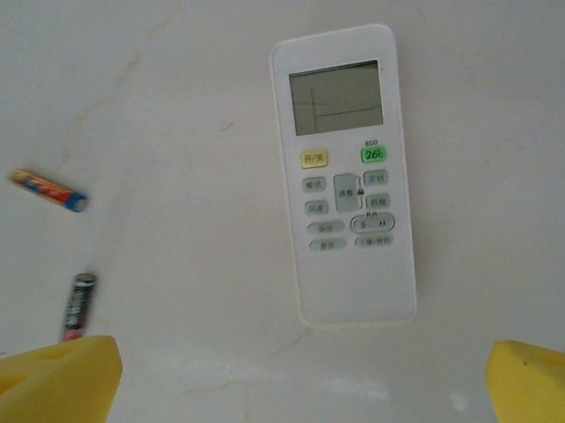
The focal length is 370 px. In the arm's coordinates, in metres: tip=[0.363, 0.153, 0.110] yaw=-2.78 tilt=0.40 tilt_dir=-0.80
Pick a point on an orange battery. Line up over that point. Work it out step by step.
Orange battery: at (50, 190)
Going straight down, the gripper lands at: (329, 281)
Gap right in the image: about -0.153 m
Gap up in the image: about 0.041 m
Image right, in the arm's axes = (cos(yaw), sin(yaw)) = (cos(-2.78), sin(-2.78)) = (-0.935, -0.354)
Image up, in the arm's axes = (-sin(yaw), cos(yaw)) = (0.354, -0.935)
Move = gap right * image right + gap up * image up = -0.153 * (-0.935, -0.354) + 0.041 * (0.354, -0.935) = (0.158, 0.016) m
Goal = tip + move = (0.363, 0.153) + (0.158, 0.016) = (0.521, 0.169) m
Distance to move = sqrt(0.158^2 + 0.016^2) = 0.159 m
Lined up to begin with (within 0.02 m)? 0.159 >= 0.02, so no
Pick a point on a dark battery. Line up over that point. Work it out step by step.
Dark battery: at (80, 303)
Going straight down, the gripper lands at: (329, 281)
Gap right in the image: about -0.143 m
Gap up in the image: about -0.024 m
Image right, in the arm's axes = (cos(yaw), sin(yaw)) = (cos(-2.78), sin(-2.78)) = (-0.935, -0.354)
Image up, in the arm's axes = (-sin(yaw), cos(yaw)) = (0.354, -0.935)
Move = gap right * image right + gap up * image up = -0.143 * (-0.935, -0.354) + (-0.024) * (0.354, -0.935) = (0.125, 0.073) m
Goal = tip + move = (0.363, 0.153) + (0.125, 0.073) = (0.488, 0.226) m
Distance to move = sqrt(0.125^2 + 0.073^2) = 0.145 m
Lined up to begin with (within 0.02 m)? 0.145 >= 0.02, so no
